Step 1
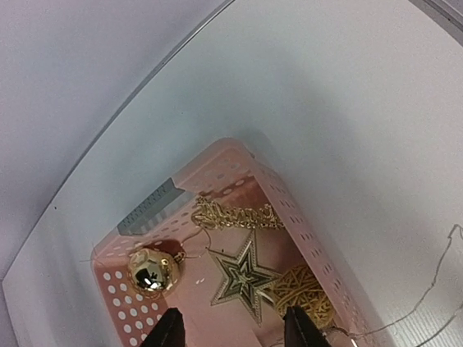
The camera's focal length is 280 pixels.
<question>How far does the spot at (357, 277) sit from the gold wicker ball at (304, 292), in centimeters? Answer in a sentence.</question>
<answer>Between the gold wicker ball at (304, 292) and the spot at (357, 277), the distance is 6.2 centimeters.</answer>
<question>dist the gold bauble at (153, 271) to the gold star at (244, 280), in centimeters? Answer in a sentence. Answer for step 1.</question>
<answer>Measured in 3D, the distance from the gold bauble at (153, 271) to the gold star at (244, 280) is 9.3 centimeters.</answer>
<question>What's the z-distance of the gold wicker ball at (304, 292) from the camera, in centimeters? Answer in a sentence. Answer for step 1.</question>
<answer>From where the picture was taken, the gold wicker ball at (304, 292) is about 19.0 centimeters away.</answer>
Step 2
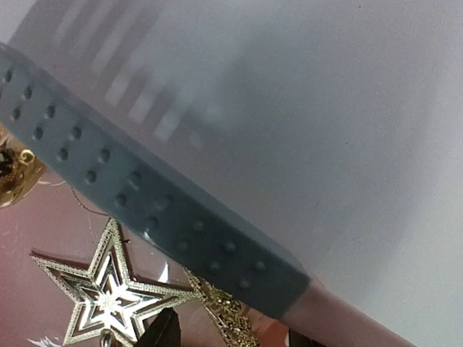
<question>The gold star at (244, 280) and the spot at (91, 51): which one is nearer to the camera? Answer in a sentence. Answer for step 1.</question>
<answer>Comparing the gold star at (244, 280) and the spot at (91, 51), the smaller distance from the camera belongs to the gold star at (244, 280).</answer>
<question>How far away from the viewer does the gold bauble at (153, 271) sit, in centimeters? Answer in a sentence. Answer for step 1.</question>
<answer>The z-distance from the camera to the gold bauble at (153, 271) is 27.0 centimeters.</answer>
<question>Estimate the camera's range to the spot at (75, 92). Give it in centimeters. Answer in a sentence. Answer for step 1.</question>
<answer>From the lens, the spot at (75, 92) is about 36.1 centimeters away.</answer>
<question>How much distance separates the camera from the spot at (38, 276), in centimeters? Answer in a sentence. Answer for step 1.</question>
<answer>The spot at (38, 276) sits 48.6 centimeters from the camera.</answer>
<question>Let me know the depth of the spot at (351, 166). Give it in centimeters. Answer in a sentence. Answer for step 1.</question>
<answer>The range from the camera to the spot at (351, 166) is 23.6 centimeters.</answer>
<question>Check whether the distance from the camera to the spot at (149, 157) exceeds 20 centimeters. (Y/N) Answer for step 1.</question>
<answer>Y</answer>
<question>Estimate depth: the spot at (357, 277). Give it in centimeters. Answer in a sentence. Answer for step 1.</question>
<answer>The spot at (357, 277) appears at a camera distance of 21.7 centimeters.</answer>
